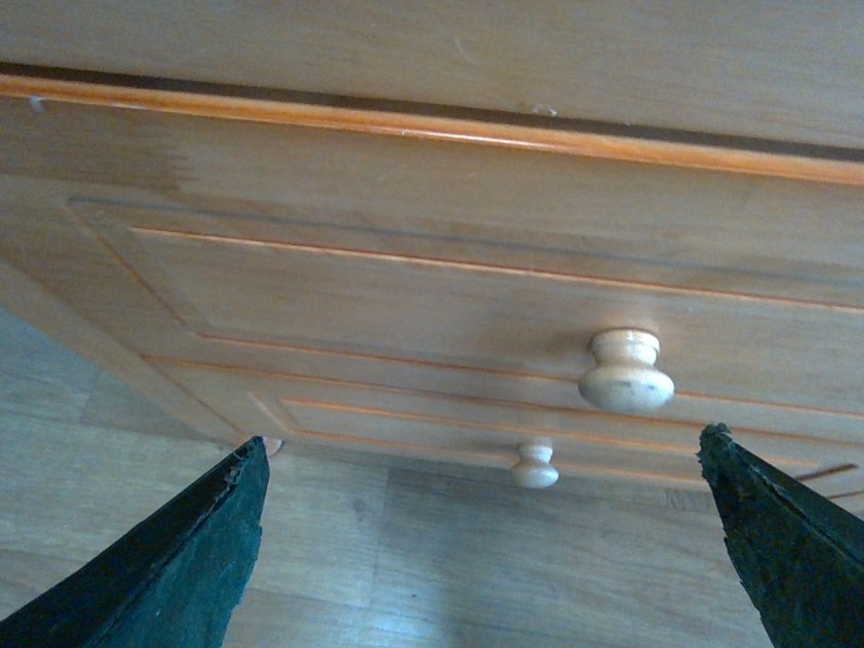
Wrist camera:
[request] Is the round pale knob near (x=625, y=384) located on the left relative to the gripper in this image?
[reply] No
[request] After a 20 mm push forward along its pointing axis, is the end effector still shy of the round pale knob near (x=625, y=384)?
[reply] Yes
